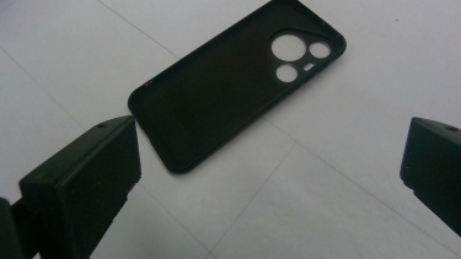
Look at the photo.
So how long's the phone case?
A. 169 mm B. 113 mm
A
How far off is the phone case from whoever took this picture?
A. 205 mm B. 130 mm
A
